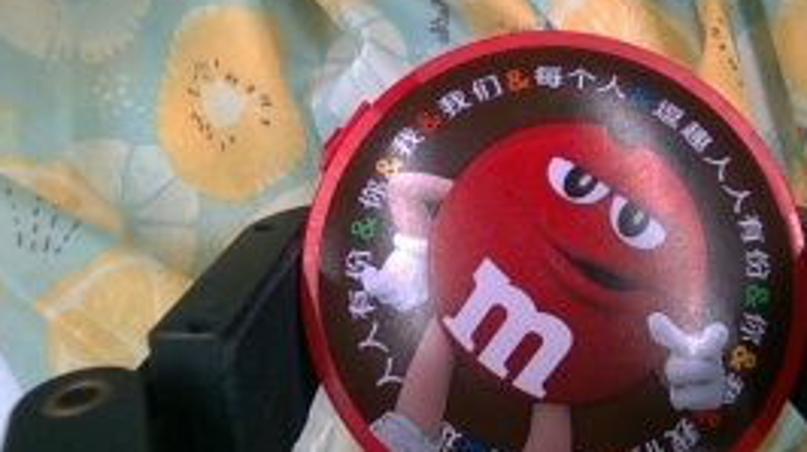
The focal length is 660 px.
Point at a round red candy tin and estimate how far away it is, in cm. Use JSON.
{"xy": [553, 256], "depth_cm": 8.3}
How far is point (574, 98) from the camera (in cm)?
8.4
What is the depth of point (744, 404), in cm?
8.2
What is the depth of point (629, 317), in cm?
8.3
